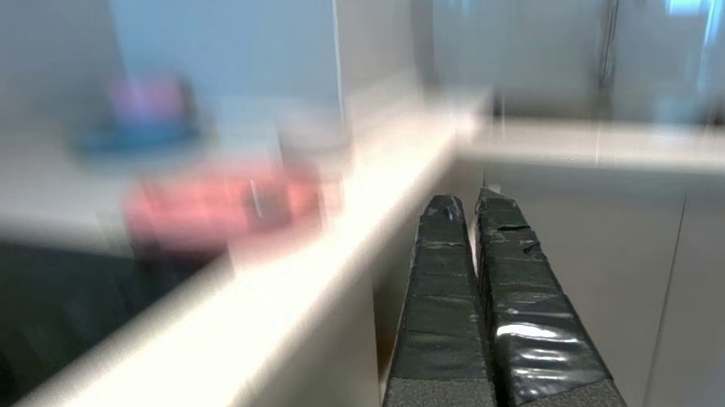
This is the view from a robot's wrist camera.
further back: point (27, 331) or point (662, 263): Point (662, 263).
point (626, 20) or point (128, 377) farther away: Point (626, 20).
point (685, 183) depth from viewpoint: 72cm.
